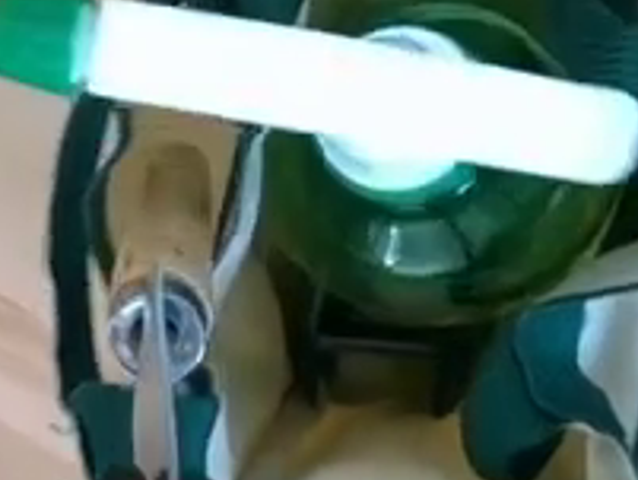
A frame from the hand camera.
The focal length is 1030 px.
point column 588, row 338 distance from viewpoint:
9 inches
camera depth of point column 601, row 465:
9 inches
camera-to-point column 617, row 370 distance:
9 inches
